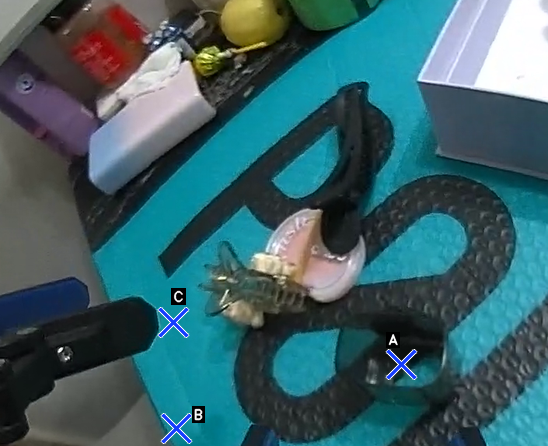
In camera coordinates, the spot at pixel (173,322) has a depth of 0.29 m.
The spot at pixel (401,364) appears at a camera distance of 0.21 m.
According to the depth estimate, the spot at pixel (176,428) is 0.26 m from the camera.
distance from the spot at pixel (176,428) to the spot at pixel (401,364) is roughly 0.14 m
